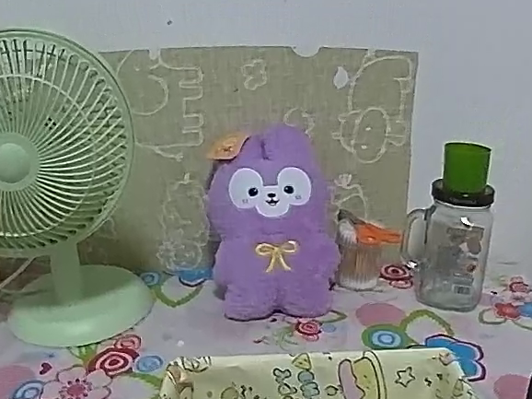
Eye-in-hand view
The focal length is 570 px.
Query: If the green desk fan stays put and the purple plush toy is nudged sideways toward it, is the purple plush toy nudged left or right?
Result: Left
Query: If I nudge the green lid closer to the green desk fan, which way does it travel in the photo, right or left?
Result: Left
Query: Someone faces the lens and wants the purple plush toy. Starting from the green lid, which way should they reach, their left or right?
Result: Right
